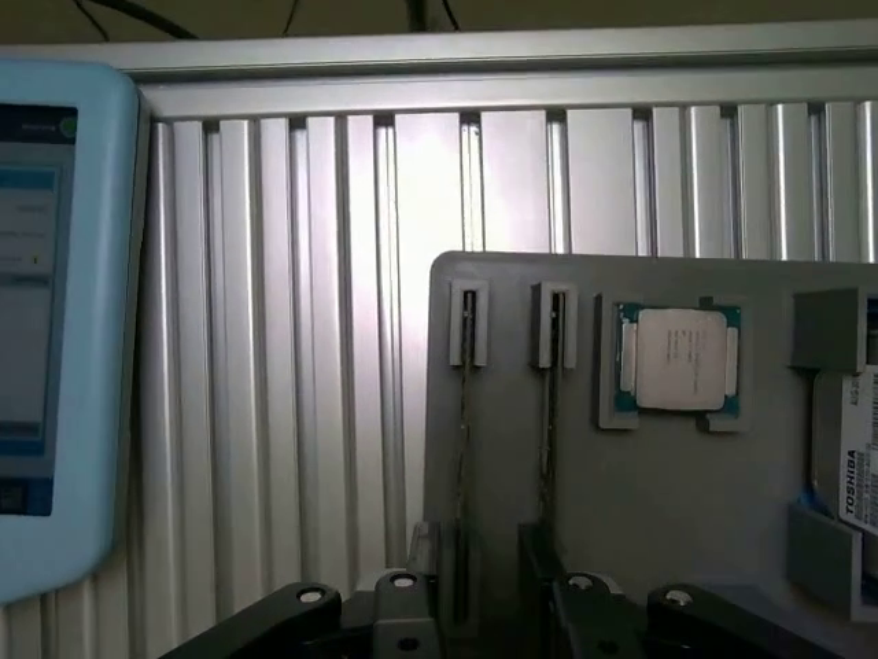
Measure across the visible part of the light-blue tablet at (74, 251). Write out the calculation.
Actual size ≈ 20.8 cm
Edge pixels: (74, 63), (74, 581)
Apparent size = 581 - 63 = 518 px
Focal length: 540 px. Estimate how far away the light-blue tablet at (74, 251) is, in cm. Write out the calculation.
Distance from the camera = focal length × actual size / apparent size = 540 × 20.8 / 518 = 21.7 cm
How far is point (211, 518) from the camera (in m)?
0.248
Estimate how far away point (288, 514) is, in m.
0.249
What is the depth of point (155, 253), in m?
0.249
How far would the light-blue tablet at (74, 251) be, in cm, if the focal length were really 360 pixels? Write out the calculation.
Distance from the camera = focal length × actual size / apparent size = 360 × 20.8 / 518 = 14.5 cm
